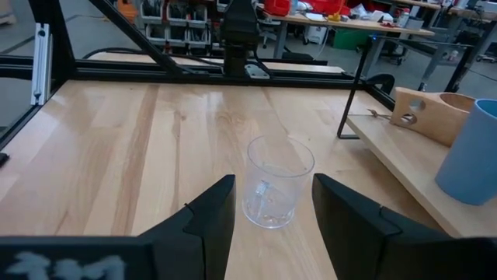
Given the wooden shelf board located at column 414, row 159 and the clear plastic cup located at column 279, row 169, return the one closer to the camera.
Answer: clear plastic cup
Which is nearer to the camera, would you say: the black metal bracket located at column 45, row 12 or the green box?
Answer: black metal bracket
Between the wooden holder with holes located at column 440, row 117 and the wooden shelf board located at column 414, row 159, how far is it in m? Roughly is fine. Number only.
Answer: 0.09
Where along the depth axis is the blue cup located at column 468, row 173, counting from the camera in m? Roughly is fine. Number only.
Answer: 0.28
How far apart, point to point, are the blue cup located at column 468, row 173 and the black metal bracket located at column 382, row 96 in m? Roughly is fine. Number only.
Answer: 0.39
